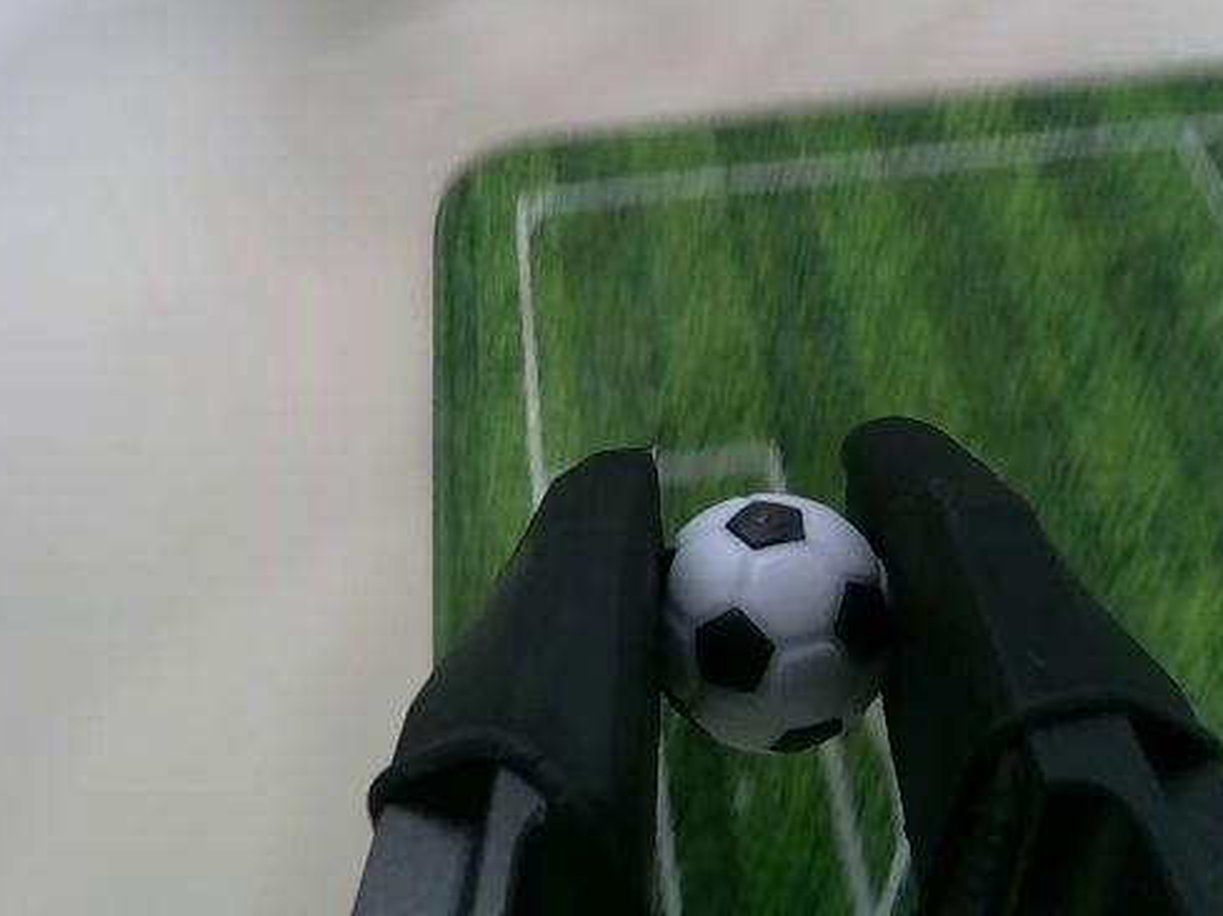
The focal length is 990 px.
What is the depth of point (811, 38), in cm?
18.3
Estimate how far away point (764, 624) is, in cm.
7.9
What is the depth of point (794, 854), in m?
0.10
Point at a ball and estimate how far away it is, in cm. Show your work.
Position in the image: (774, 626)
Endpoints: (776, 494), (776, 752)
Apparent size = 752 - 494 = 258 px
Physical size ≈ 2.1 cm
Distance = focal length × physical size / apparent size = 990 × 2.1 / 258 = 8.1 cm
